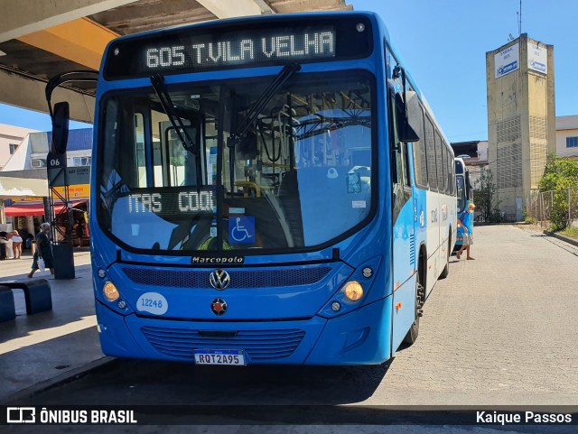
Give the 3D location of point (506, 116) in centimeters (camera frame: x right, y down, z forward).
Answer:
(2078, -959, 5066)

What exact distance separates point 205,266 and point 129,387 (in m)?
1.96

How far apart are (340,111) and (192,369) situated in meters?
3.44

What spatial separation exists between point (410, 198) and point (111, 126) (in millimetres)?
3183

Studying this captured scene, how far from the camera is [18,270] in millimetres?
21094

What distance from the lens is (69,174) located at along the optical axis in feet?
53.7

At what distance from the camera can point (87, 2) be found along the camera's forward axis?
816 centimetres

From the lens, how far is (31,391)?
17.1 feet

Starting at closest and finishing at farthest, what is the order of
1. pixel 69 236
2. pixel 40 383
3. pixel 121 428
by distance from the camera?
pixel 121 428 → pixel 40 383 → pixel 69 236

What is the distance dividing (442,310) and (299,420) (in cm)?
516

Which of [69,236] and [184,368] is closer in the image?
[184,368]

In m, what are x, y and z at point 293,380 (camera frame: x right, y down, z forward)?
(0.04, 1.72, 5.56)

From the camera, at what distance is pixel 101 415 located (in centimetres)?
475

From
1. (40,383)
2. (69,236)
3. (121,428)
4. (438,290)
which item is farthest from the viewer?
(69,236)

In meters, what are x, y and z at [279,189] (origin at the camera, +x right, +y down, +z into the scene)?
(-0.08, -0.24, 4.61)

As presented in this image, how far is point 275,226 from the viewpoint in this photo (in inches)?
179

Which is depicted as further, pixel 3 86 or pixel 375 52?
pixel 3 86

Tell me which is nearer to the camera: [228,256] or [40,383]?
[228,256]

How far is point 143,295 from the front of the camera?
15.6 ft

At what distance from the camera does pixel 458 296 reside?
10312mm

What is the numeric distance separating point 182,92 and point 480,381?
160 inches

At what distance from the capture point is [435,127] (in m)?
10.0

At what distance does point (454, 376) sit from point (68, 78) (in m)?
5.42
